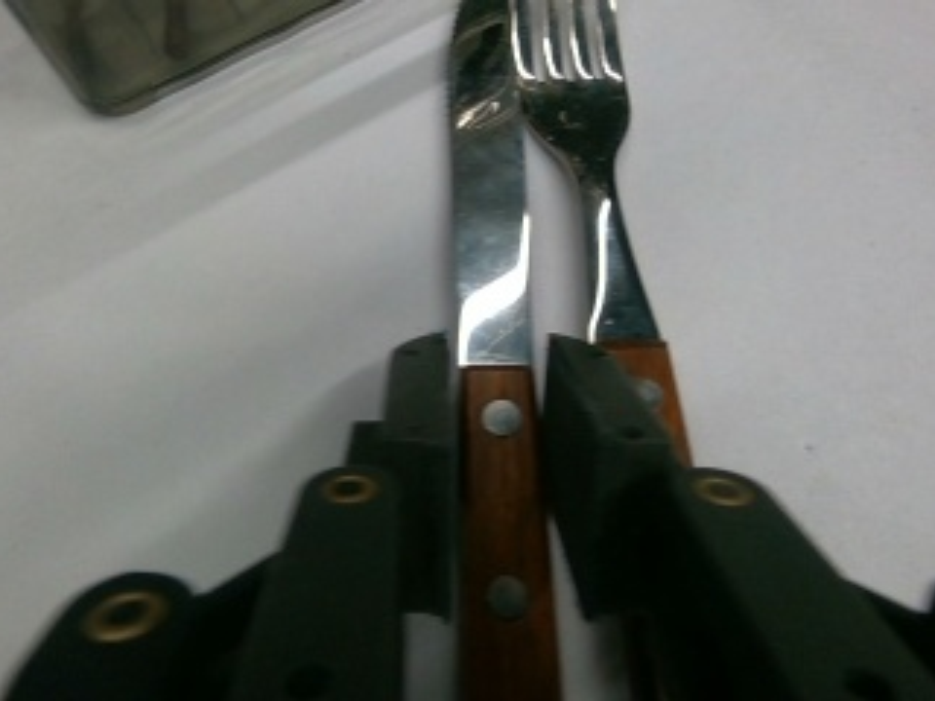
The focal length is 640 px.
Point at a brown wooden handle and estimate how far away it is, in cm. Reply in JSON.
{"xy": [506, 626], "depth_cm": 8.0}
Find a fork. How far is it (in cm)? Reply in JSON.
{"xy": [568, 54], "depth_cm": 14.1}
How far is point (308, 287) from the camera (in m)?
0.122
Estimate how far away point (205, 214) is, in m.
0.128
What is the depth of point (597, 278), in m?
0.121
